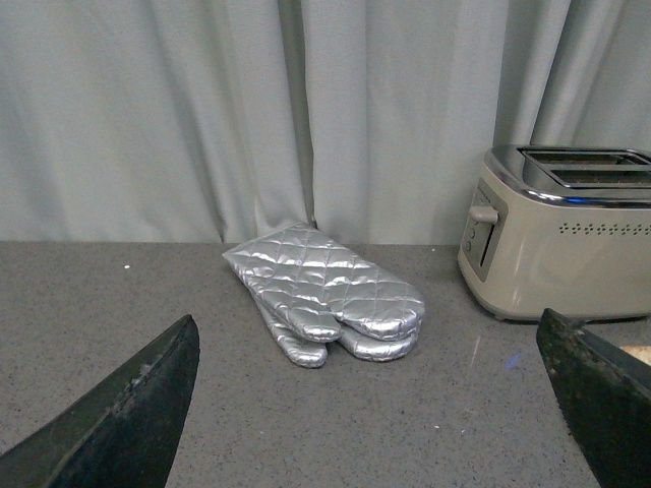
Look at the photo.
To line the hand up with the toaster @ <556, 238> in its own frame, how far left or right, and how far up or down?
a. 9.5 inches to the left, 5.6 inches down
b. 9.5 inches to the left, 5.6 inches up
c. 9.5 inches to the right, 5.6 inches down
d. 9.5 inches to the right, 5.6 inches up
c. 9.5 inches to the right, 5.6 inches down
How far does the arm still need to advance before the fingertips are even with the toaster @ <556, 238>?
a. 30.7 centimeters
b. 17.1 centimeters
a. 30.7 centimeters
